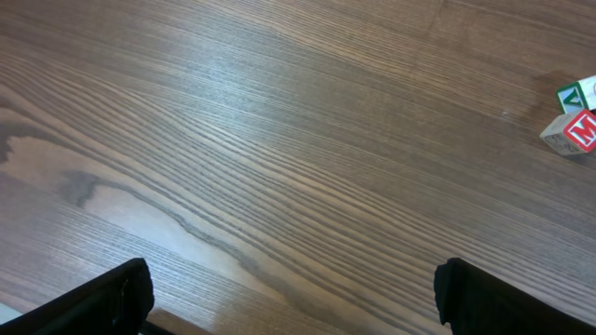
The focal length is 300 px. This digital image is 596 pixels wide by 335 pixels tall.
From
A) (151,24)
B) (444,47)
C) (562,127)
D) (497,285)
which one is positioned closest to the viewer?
(497,285)

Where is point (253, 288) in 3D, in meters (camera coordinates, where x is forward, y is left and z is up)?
(0.328, 0.050, -0.131)

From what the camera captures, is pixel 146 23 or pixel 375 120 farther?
pixel 146 23

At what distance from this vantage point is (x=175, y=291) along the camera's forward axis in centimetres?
33.6

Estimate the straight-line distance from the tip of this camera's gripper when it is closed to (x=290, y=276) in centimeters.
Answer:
24.4

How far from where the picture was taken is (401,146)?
0.321 metres

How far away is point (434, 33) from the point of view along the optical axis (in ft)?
1.060

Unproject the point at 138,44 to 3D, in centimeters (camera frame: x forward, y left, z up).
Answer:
(35.8, 19.2, 14.8)

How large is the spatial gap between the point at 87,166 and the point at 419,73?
395mm

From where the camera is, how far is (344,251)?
12.61 inches

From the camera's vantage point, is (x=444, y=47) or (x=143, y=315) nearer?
(x=143, y=315)

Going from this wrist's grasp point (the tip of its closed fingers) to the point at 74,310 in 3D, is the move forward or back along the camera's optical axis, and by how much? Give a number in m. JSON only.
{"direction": "back", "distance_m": 0.031}

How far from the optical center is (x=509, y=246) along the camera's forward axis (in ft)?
0.998

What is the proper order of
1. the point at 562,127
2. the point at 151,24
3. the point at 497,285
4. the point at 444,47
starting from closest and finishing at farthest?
the point at 497,285 → the point at 562,127 → the point at 444,47 → the point at 151,24

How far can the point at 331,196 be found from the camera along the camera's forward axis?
32.5 centimetres

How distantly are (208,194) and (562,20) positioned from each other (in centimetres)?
41.7

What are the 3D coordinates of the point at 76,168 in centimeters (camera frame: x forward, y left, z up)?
(35.7, 26.5, -0.1)

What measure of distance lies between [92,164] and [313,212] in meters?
0.267

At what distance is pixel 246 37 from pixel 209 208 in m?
0.199

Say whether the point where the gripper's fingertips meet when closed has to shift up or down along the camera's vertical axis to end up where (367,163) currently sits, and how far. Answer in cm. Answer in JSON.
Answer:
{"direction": "up", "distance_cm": 3.9}

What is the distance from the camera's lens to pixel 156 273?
34.0cm

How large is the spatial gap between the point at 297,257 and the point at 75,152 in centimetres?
29.1

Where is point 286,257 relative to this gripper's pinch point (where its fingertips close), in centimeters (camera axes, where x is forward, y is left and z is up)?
(23.1, 1.3, -6.2)

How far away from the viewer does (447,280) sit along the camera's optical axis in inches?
3.63

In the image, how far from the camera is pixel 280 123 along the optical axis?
0.335 m

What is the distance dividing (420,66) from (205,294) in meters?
0.342
